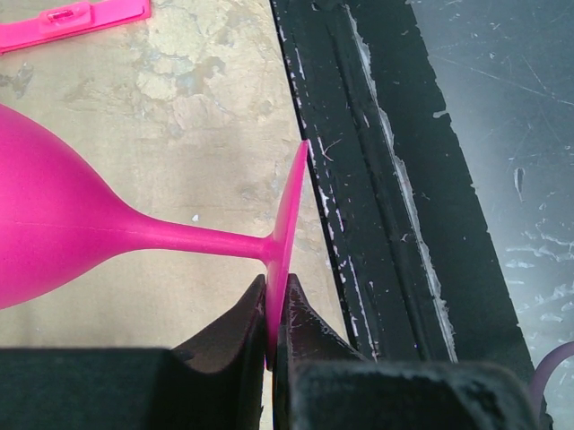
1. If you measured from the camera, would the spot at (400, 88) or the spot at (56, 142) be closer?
The spot at (56, 142).
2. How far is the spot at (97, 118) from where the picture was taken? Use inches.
13.7 inches.
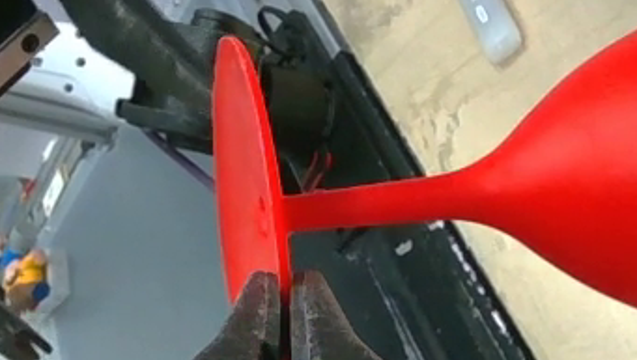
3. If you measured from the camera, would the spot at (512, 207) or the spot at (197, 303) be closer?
The spot at (512, 207).
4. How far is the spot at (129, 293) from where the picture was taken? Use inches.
31.4 inches.
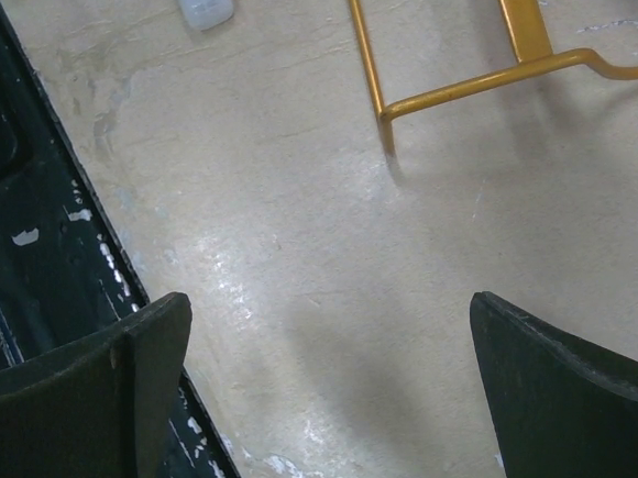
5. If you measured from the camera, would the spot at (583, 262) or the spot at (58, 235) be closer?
The spot at (583, 262).
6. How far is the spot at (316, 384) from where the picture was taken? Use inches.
7.7 inches.
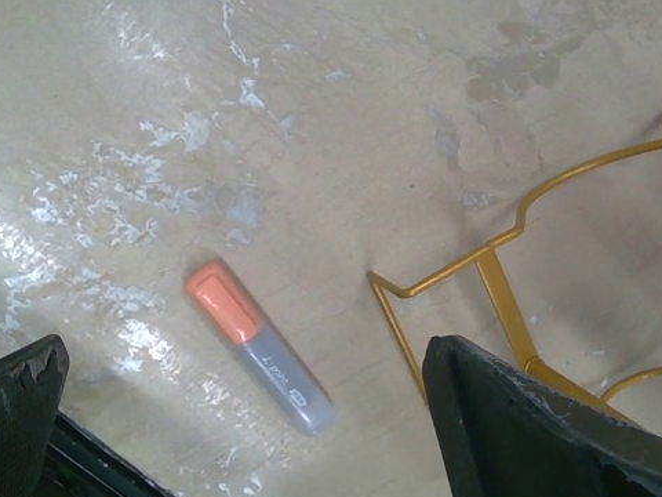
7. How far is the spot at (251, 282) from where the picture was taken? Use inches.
13.0 inches.
